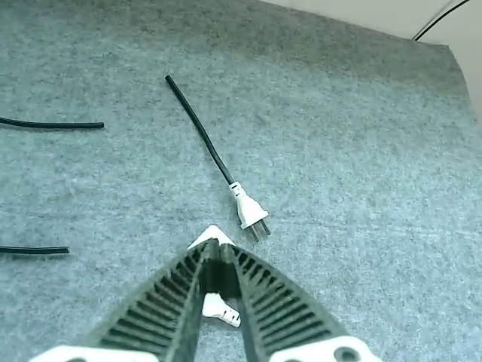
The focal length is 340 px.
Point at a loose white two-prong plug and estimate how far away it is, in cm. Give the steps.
Pixel: (248, 212)
Opposite edges: (240, 218), (258, 202)
Apparent size = sqrt((258 - 240)**2 + (218 - 202)**2) = 24 px
True size ~ 2.1 cm
Distance from the camera = focal length * true size / apparent size = 340 * 2.1 / 24 = 29.8 cm
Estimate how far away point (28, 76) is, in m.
0.287
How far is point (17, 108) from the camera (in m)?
0.271
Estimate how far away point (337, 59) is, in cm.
43.3
